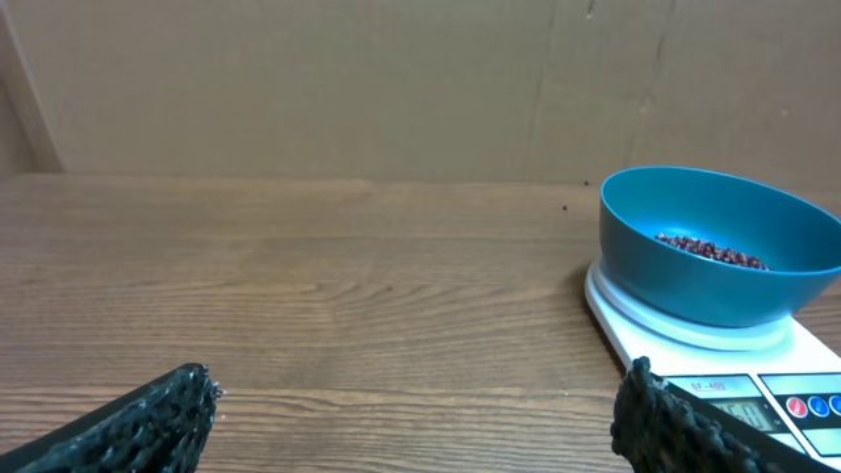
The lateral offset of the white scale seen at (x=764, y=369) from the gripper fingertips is 238 millimeters right.
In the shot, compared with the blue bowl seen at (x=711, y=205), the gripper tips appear lower.
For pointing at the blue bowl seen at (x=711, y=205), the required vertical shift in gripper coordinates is down.
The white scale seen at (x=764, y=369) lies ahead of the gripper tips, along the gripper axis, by 153 millimeters.
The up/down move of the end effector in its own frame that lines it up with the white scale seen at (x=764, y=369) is 139 millimeters down.
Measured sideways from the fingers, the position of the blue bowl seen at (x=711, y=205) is 266 millimeters right.
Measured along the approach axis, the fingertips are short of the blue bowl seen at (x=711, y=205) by 292 millimeters.
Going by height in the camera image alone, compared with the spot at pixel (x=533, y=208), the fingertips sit lower.
